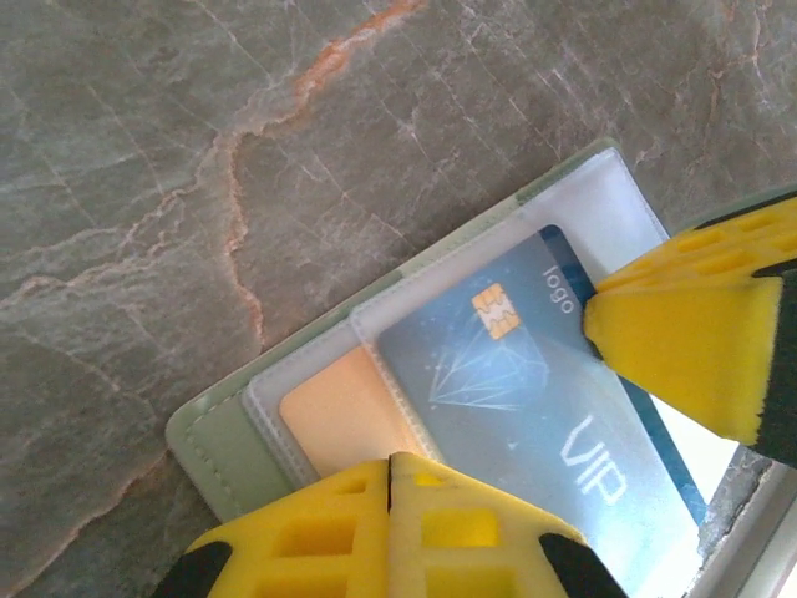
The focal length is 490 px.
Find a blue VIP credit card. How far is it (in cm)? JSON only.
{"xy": [493, 364], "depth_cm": 10.9}
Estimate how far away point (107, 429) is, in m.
0.083
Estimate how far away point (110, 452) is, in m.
0.082
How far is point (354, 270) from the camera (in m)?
0.111
